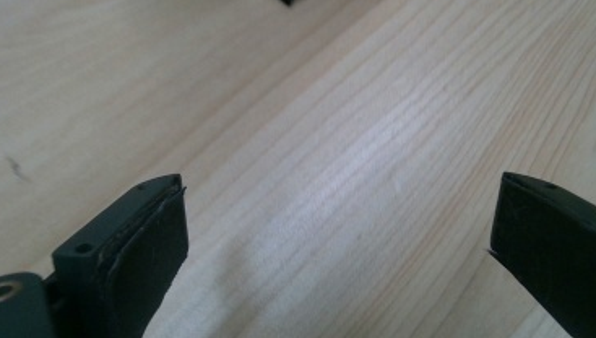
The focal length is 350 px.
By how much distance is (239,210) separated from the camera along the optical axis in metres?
0.141

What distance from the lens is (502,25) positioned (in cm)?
17.3

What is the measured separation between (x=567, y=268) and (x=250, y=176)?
0.107 meters

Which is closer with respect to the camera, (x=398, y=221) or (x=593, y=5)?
(x=398, y=221)

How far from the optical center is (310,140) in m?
0.152

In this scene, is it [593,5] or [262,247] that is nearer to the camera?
[262,247]

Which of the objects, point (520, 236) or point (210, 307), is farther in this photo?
point (210, 307)

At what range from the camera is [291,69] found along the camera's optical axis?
16.6cm

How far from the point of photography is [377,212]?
0.458 ft

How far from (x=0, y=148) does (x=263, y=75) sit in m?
0.120

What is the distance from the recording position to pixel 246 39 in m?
0.173

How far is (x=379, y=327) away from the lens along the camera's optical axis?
0.407ft

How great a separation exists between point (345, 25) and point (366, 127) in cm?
5.8

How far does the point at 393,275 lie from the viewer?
0.130 meters

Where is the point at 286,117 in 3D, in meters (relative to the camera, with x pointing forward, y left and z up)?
(0.156, 0.005, 0.023)

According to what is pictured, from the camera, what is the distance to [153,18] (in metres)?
0.179

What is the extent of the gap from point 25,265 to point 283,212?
101mm

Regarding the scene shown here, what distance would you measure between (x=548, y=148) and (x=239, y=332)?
14.5cm

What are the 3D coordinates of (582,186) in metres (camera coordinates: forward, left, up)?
(0.141, -0.116, -0.007)

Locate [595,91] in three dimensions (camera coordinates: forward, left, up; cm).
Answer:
(15.8, -13.5, 3.5)

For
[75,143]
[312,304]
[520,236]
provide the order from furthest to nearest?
[75,143] > [312,304] > [520,236]

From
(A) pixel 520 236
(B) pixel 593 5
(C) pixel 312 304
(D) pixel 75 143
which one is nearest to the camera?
(A) pixel 520 236

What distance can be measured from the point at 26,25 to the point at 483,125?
0.227 metres
